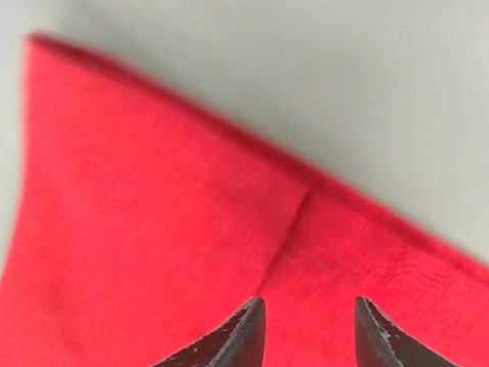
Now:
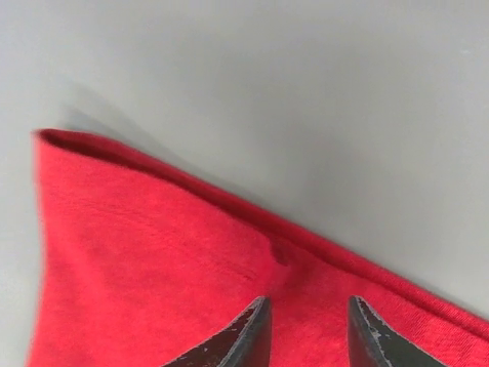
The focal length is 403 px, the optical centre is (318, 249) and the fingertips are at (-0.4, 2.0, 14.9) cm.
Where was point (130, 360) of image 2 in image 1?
[113, 289]
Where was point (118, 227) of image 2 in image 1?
[109, 148]
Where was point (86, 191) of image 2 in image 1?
[77, 105]
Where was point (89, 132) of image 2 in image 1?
[84, 44]
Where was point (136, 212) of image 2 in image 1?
[130, 134]
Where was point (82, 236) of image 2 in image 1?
[68, 157]
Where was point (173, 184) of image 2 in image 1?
[172, 105]
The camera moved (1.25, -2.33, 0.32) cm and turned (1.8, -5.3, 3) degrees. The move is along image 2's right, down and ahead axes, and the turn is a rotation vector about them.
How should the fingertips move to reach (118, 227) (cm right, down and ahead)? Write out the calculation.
In image 1: (109, 148)
Lens distortion: small
With the camera's turn undone = (109, 148) rotated by (-1.8, 5.3, -3) degrees = (151, 175)
Shift in y = 175 - 227 = -52 px
Pixels from centre = 175 - 249 = -74 px
Depth = (focal length * move down - pixels from centre * move ahead) / shift = (403 * (-2.33) - (-74) * 0.32) / (-52) = (-938.99 - (-23.68)) / (-52) = -915.31 / (-52) = 17.6 cm
Right of the camera = (x - centre x) * depth / focal length = (118 - 318) * 17.6 / 403 = -8.7 cm
Down from the camera = (y - centre y) * depth / focal length = (227 - 249) * 17.6 / 403 = -1.0 cm
From the fingertips = (right, down, depth) - fingertips = (-8.7, -1.0, 17.6) - (-0.4, 2.0, 14.9) = (-8.3, -3.0, 2.7) cm
Between the fingers? no
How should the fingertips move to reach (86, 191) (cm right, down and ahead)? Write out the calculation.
In image 1: (77, 105)
Lens distortion: small
With the camera's turn undone = (77, 105) rotated by (-1.8, 5.3, -3) degrees = (121, 137)
Shift in y = 137 - 191 = -54 px
Pixels from centre = 137 - 249 = -112 px
Depth = (focal length * move down - pixels from centre * move ahead) / shift = (403 * (-2.33) - (-112) * 0.32) / (-54) = (-938.99 - (-35.84)) / (-54) = -903.15 / (-54) = 16.7 cm
Right of the camera = (x - centre x) * depth / focal length = (86 - 318) * 16.7 / 403 = -9.6 cm
Down from the camera = (y - centre y) * depth / focal length = (191 - 249) * 16.7 / 403 = -2.4 cm
From the fingertips = (right, down, depth) - fingertips = (-9.6, -2.4, 16.7) - (-0.4, 2.0, 14.9) = (-9.2, -4.4, 1.8) cm
Between the fingers? no
